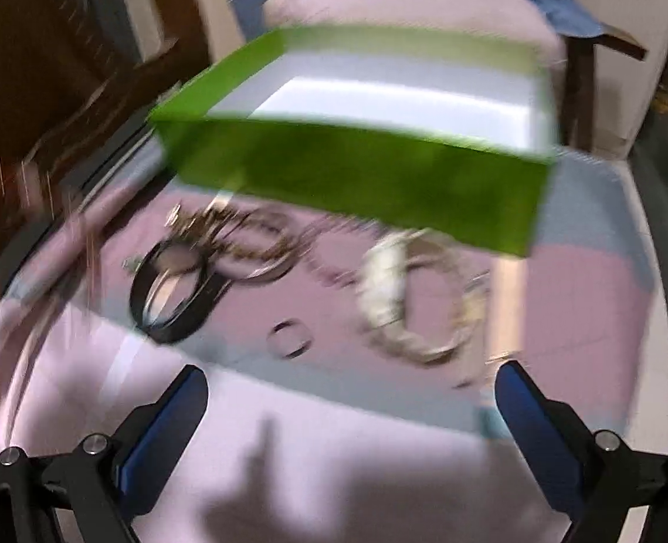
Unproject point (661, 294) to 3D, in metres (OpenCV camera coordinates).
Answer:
(0.813, 0.062, 0.623)

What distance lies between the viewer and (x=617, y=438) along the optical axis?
0.059 m

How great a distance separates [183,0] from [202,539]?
1.384ft

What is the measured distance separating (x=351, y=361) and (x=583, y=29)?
2.697ft

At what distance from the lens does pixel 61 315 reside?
8.47 inches

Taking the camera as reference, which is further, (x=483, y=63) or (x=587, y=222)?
(x=483, y=63)

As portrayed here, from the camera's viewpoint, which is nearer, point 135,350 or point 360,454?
point 360,454

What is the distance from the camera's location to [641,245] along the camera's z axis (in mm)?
209

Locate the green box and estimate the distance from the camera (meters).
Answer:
(358, 166), 0.193 meters

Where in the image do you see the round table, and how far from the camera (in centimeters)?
(334, 500), 13.7 centimeters

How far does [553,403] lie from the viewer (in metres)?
0.078

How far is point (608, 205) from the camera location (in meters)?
0.211

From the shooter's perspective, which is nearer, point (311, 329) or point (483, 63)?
point (311, 329)

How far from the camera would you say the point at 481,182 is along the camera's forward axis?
6.59 inches

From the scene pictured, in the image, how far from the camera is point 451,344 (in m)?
0.159

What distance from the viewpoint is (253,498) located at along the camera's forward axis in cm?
14.1

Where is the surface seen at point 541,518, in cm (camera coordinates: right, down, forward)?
(9.2, 11.3, 11.5)

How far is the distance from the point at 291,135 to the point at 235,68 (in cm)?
17.4

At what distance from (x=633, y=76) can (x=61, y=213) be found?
1291mm
